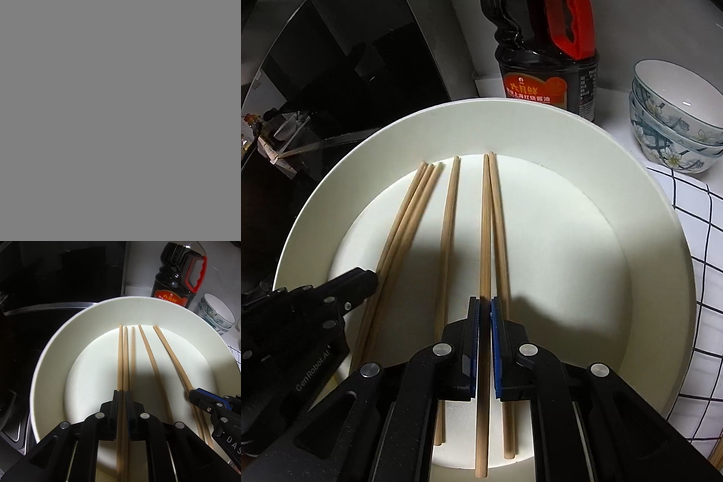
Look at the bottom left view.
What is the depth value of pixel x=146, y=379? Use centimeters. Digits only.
15.7
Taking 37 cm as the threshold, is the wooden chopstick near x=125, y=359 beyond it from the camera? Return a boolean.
false
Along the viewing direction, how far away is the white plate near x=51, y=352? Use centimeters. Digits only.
11.0
